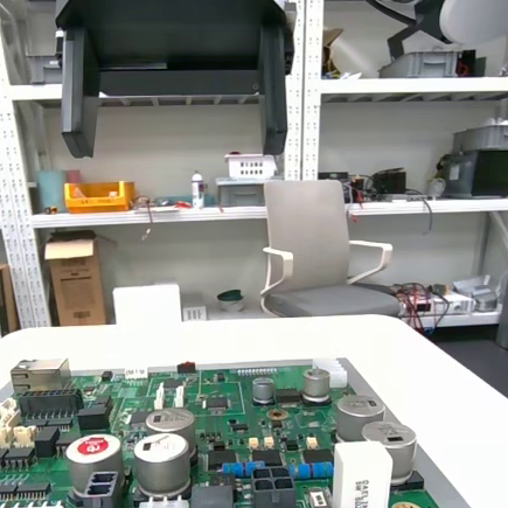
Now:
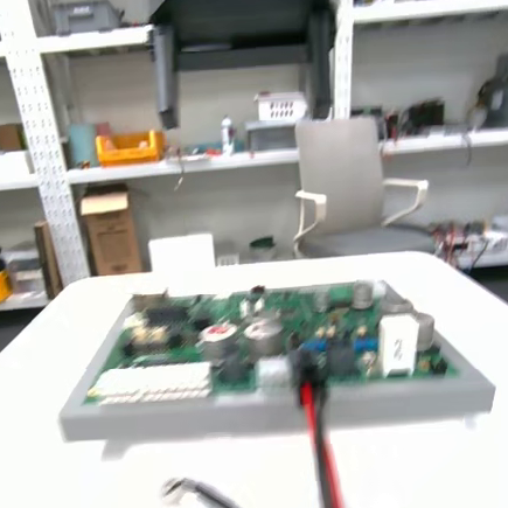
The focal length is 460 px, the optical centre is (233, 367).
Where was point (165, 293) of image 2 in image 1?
[62, 367]
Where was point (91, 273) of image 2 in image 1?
[51, 320]
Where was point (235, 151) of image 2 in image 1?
[205, 205]
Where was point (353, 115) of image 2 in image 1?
[320, 177]
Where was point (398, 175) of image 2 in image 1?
[364, 237]
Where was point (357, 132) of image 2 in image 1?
[324, 193]
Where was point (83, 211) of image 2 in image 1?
[46, 256]
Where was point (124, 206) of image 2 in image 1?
[89, 253]
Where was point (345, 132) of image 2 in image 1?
[312, 193]
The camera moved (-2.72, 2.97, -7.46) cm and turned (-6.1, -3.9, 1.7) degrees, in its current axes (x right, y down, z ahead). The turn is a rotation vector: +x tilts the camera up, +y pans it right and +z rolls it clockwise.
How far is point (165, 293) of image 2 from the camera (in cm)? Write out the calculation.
Same point in image 1: (62, 367)
Lens distortion: small
With the camera's turn undone = (62, 367) rotated by (6.1, 3.9, -1.7) degrees = (95, 323)
Disparity in x = 95 - 165 = -70 px
Pixels from centre = 95 - 233 = -138 px
Depth = (focal length * move right - pixels from centre * move ahead) / disparity = (460 * (-2.72) - (-138) * (-7.46)) / (-70) = (-1251.2 - 1029.48) / (-70) = -2280.68 / (-70) = 32.6 cm
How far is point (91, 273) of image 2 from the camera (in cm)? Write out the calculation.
Same point in image 1: (51, 320)
Lens distortion: small
With the camera's turn undone = (51, 320) rotated by (6.1, 3.9, -1.7) degrees = (82, 277)
Disparity in x = 82 - 91 = -9 px, too small to triangulate
Depth ~ 264.4 cm
